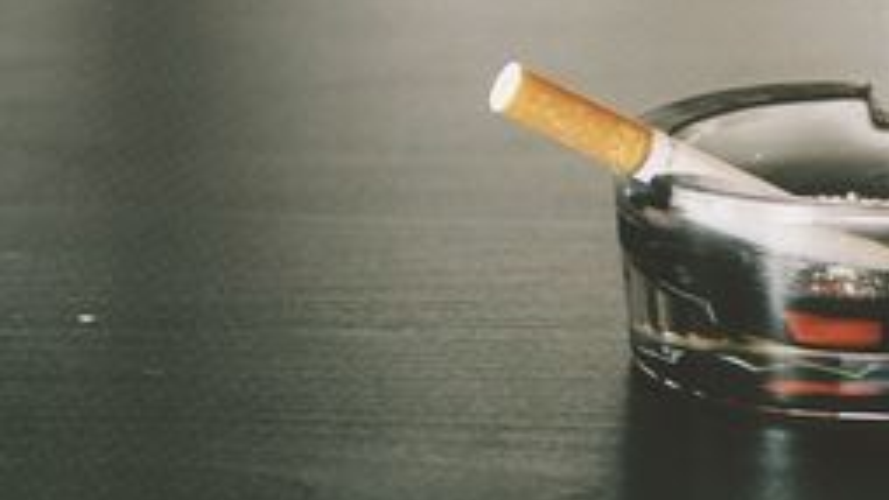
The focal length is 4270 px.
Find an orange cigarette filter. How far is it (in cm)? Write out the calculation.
Pixel: (572, 120)
Opposite edges: (495, 82), (649, 155)
Size in the image = sqrt((649 - 495)**2 + (155 - 82)**2) = 170 px
Actual size ~ 2.6 cm
Depth = focal length * actual size / size in the image = 4270 * 2.6 / 170 = 65.3 cm
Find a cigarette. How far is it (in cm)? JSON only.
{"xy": [673, 159], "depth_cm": 68.0}
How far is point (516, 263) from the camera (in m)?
0.754
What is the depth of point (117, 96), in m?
0.887
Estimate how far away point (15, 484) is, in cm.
63.8
